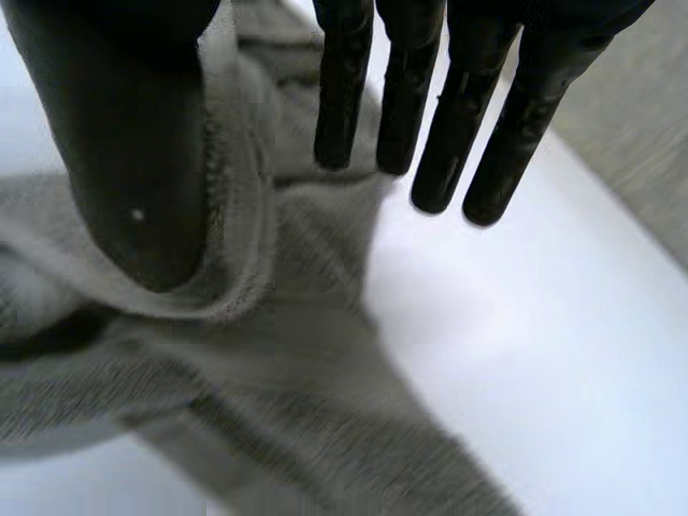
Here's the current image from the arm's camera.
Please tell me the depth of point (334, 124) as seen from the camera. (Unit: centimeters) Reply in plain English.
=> Measured from the camera, point (334, 124) is 15.8 cm away.
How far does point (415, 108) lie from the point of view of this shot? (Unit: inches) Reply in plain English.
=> Measured from the camera, point (415, 108) is 6.0 in away.
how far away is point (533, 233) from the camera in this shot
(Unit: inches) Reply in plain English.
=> The distance between the lens and point (533, 233) is 19.7 in.
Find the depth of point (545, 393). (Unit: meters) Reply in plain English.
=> Point (545, 393) appears at a camera distance of 0.394 m.
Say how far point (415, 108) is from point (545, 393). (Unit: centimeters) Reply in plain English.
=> The estimated distance from point (545, 393) to point (415, 108) is 34.6 cm.
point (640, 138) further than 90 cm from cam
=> no
